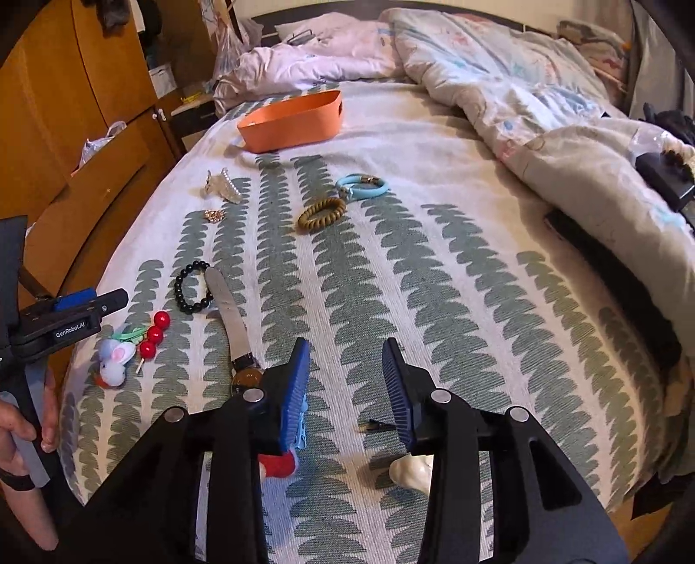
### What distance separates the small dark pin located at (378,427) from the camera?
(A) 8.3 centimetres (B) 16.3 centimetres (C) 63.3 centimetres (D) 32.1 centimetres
(B)

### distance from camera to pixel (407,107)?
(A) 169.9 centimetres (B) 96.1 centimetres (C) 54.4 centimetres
(C)

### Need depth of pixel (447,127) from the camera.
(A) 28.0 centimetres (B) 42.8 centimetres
(B)

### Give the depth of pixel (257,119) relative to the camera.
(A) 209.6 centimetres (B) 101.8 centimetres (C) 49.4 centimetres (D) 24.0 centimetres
(C)

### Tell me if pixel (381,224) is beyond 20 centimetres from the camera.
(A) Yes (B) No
(A)

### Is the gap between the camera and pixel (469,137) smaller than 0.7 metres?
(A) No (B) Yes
(B)

